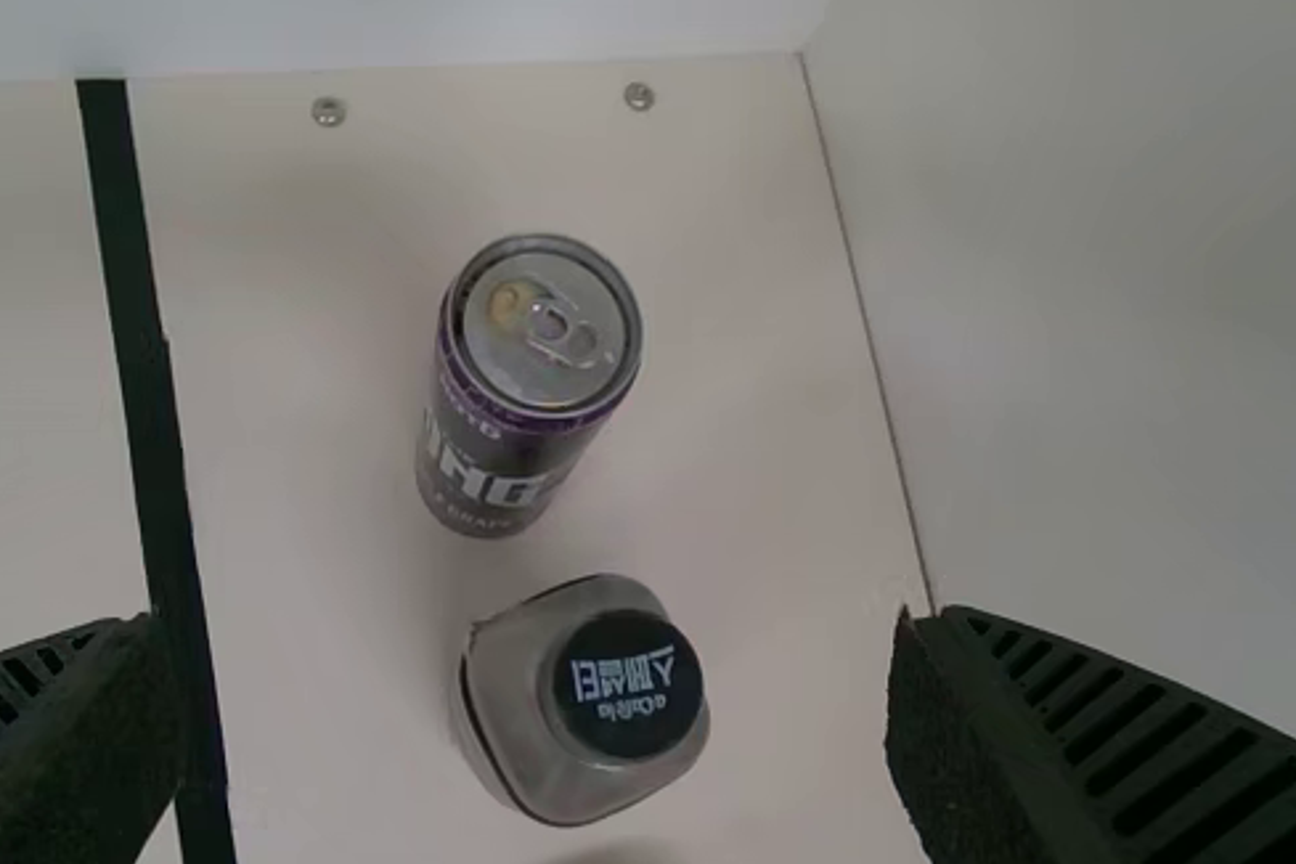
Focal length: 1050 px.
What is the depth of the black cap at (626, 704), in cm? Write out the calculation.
Real size ~ 3.7 cm
Opposite edges: (626, 610), (626, 759)
Size in pixels = 759 - 610 = 149 px
Distance = focal length * real size / size in pixels = 1050 * 3.7 / 149 = 26.1 cm
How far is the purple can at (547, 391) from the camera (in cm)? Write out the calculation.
Real size ~ 5.1 cm
Opposite edges: (436, 373), (616, 402)
Size in pixels = sqrt((616 - 436)**2 + (402 - 373)**2) = 182 px
Distance = focal length * real size / size in pixels = 1050 * 5.1 / 182 = 29.4 cm
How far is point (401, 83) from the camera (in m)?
0.450
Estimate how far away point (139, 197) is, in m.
0.416
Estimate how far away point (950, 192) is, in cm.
41.2
